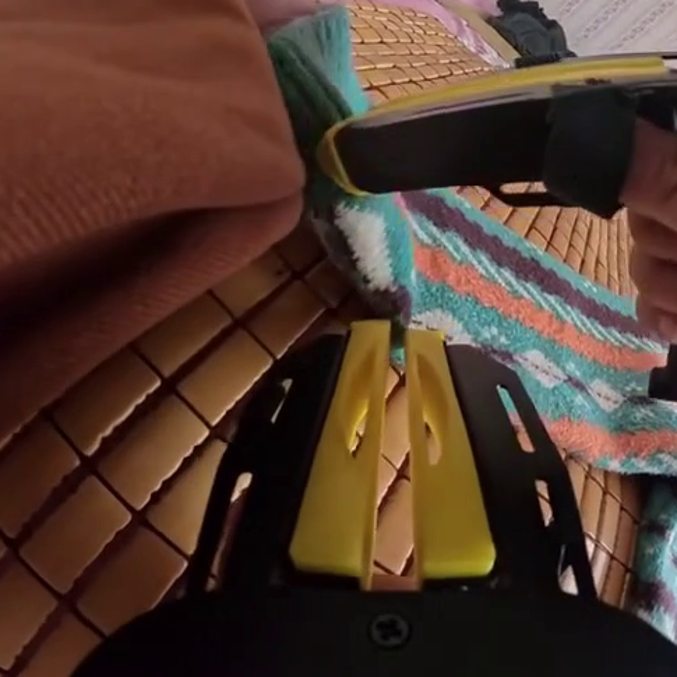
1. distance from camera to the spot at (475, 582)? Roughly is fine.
Somewhere near 2 inches.
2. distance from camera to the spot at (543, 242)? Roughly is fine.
Somewhere near 13 inches.
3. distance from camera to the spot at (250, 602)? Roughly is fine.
Somewhere near 2 inches.
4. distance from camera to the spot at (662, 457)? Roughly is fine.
Somewhere near 9 inches.
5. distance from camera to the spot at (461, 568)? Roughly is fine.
Somewhere near 2 inches.
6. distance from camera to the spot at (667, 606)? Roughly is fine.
Somewhere near 7 inches.
